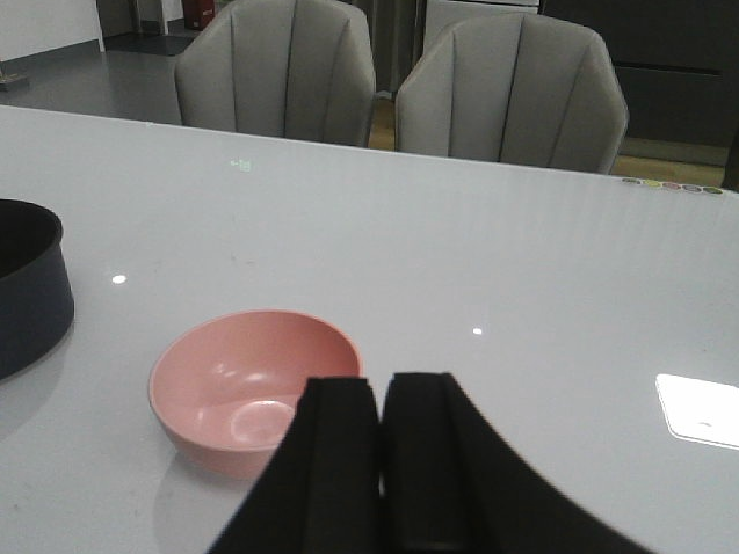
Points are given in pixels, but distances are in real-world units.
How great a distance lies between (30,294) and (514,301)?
417mm

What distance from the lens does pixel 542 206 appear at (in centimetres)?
76.0

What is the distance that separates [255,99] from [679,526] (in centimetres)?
128.7

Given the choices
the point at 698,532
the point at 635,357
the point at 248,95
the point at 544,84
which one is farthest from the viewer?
the point at 248,95

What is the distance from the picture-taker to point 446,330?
0.520m

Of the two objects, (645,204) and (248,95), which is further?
(248,95)

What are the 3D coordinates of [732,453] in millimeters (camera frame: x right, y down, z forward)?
(259, 126, 415)

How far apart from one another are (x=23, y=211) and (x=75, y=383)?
16.6 centimetres

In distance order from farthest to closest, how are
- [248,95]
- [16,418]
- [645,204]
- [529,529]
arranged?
[248,95] > [645,204] > [16,418] > [529,529]

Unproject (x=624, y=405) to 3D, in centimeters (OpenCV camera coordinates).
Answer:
(19.9, 10.0, 45.2)

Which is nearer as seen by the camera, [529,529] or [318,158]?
[529,529]

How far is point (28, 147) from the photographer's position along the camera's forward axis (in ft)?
2.778

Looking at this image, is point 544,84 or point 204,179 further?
point 544,84

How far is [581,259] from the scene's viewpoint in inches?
25.47

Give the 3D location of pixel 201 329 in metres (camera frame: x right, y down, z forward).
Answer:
(-0.119, 0.037, 0.404)

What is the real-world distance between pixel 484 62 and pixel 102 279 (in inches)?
38.45

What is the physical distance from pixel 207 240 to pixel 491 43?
0.881 metres

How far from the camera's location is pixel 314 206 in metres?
0.726

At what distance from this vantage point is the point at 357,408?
0.097 m

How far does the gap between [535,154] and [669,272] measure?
688 mm

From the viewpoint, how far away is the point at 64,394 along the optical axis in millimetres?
427

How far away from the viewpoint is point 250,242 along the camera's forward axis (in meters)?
0.638

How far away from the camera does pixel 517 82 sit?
124.9cm
